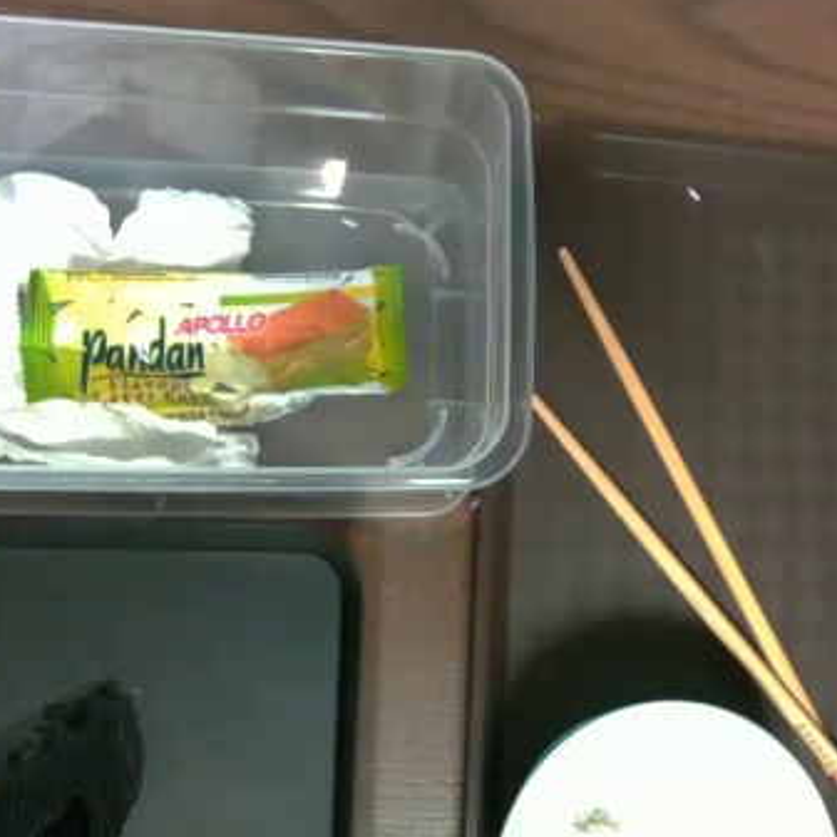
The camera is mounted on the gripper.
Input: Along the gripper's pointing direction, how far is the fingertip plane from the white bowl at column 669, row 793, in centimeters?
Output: 14.2 cm
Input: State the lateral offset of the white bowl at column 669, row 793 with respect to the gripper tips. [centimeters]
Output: 6.8 cm to the right
